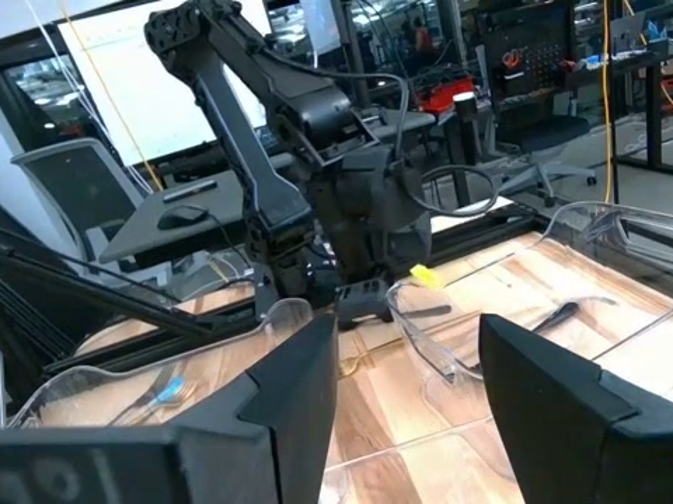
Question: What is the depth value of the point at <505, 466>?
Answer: I'd estimate 32.9 centimetres.

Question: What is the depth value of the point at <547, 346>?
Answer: I'd estimate 8.1 centimetres.

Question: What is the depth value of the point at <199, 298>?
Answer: I'd estimate 78.3 centimetres.

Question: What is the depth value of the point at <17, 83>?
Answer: I'd estimate 318.4 centimetres.

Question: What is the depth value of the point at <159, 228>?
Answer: I'd estimate 106.5 centimetres.

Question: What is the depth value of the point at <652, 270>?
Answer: I'd estimate 45.0 centimetres.

